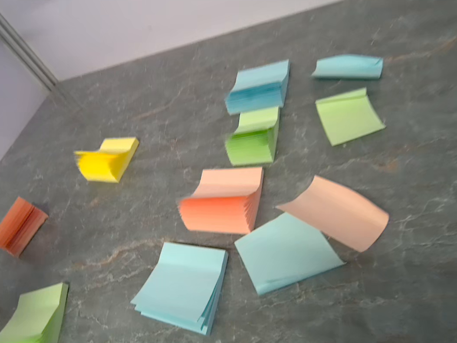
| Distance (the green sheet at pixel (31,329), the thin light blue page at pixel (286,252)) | 11.9 in. |
